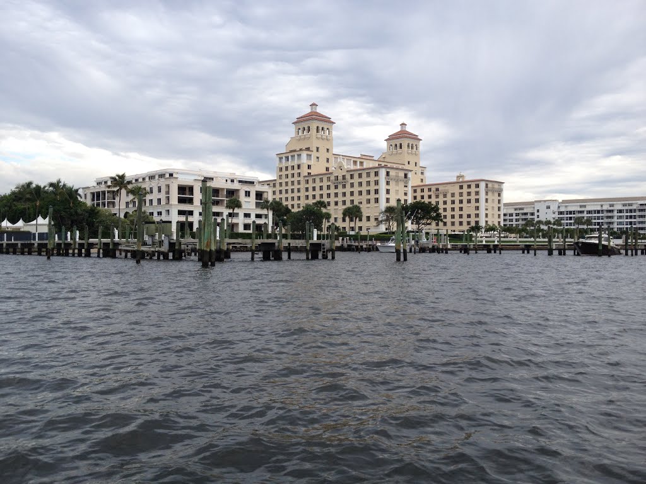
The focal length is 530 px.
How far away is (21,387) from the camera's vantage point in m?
9.83

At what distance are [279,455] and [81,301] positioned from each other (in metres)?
18.7

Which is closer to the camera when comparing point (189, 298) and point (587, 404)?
point (587, 404)

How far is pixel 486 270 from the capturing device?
168 feet

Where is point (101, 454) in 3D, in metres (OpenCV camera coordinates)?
(-2.93, 2.80, 7.02)

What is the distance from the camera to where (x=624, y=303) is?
2400cm

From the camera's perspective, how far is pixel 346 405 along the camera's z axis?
9.05 m

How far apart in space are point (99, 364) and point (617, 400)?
10288 mm

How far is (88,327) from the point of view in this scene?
16.3 meters

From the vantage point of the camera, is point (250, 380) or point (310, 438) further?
point (250, 380)

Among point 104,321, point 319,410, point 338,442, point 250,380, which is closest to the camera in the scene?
point 338,442

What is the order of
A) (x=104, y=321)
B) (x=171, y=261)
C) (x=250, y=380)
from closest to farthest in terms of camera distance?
(x=250, y=380) → (x=104, y=321) → (x=171, y=261)

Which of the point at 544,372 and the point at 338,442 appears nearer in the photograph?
the point at 338,442

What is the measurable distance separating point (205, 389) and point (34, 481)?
12.4 feet

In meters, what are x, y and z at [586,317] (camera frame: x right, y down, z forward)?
(9.62, 2.78, 19.42)

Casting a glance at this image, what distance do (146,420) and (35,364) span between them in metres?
4.83

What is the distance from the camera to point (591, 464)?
22.2 feet

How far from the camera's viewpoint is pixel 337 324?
56.2 ft

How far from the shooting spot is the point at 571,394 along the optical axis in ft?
32.0

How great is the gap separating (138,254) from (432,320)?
41543 mm

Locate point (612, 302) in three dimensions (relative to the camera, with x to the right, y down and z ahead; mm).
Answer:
(13378, 2780, 24547)

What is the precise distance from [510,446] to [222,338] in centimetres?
907

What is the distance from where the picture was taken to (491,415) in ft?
28.2
